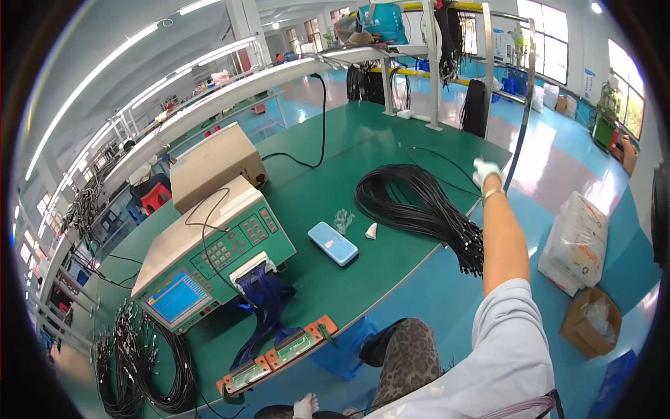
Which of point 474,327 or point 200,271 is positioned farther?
point 200,271

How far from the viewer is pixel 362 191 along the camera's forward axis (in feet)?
2.374

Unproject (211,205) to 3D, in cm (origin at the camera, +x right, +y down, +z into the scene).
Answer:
(-39.7, -2.8, 56.5)

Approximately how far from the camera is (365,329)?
719 millimetres

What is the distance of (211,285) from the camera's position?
406 mm

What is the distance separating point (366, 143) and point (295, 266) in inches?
27.44

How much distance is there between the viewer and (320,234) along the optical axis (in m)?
0.610

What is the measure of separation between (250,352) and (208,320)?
16.6 cm

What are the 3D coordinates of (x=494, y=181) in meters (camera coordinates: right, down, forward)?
(0.342, -0.075, 0.388)

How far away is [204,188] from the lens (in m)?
0.705

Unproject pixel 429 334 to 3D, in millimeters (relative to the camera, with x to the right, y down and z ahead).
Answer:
(262, 356, 527)

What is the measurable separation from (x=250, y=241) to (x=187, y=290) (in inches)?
7.91

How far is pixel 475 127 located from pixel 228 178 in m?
1.316

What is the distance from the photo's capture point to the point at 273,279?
1.426 feet

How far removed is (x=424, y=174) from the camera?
71.2 cm

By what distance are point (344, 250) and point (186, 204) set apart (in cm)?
63.9

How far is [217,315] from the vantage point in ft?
1.506

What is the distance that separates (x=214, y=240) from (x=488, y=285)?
20.29 inches

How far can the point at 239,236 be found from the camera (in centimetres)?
41.5
